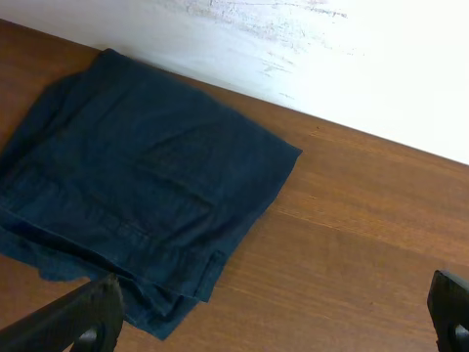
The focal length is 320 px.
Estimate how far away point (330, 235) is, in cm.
39.9
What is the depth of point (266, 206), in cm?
36.7
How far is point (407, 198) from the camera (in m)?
0.434
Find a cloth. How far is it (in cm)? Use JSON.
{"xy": [128, 187], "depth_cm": 33.9}
